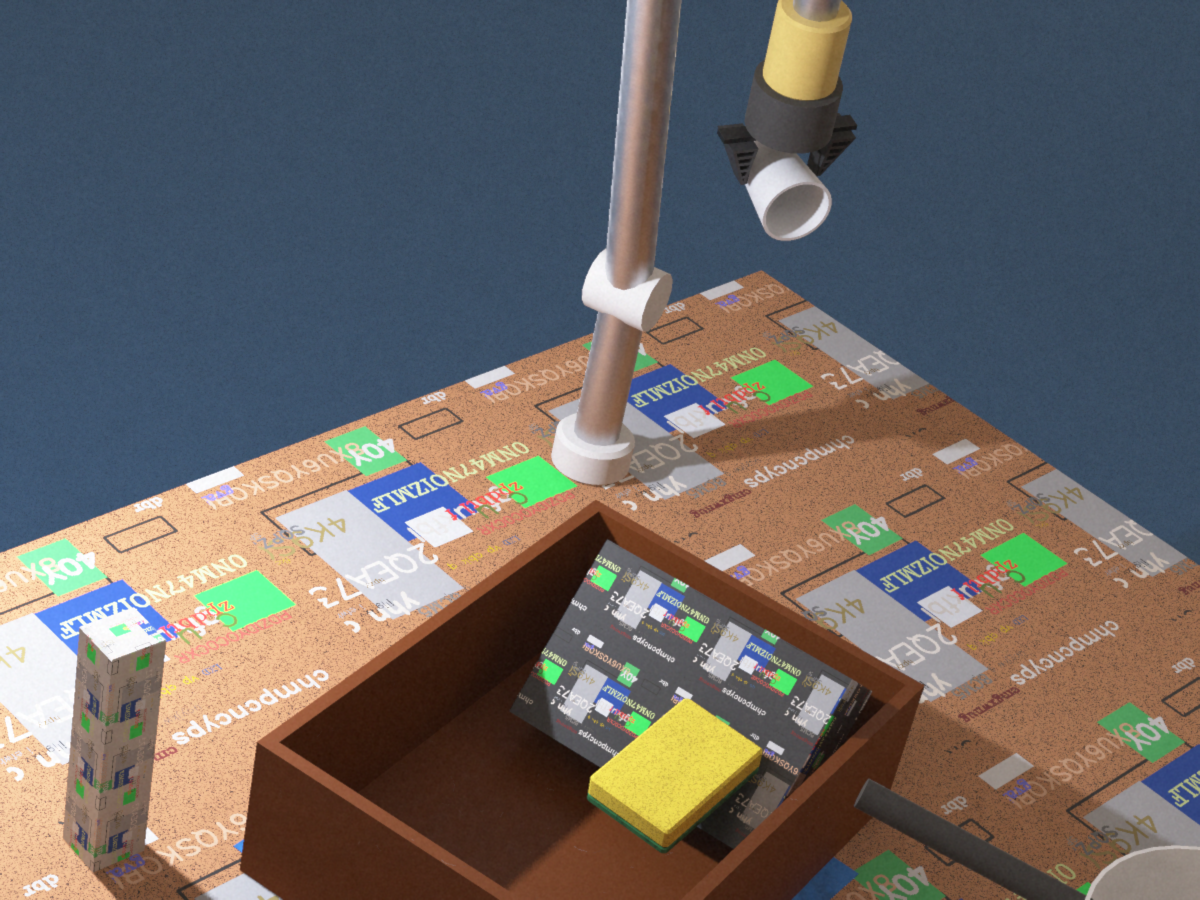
The sponge at pixel [674, 775] is roughly 8 centimetres across.
The cup is roughly 8 centimetres across.
From where the picture was taken, the cup is about 242 centimetres away.
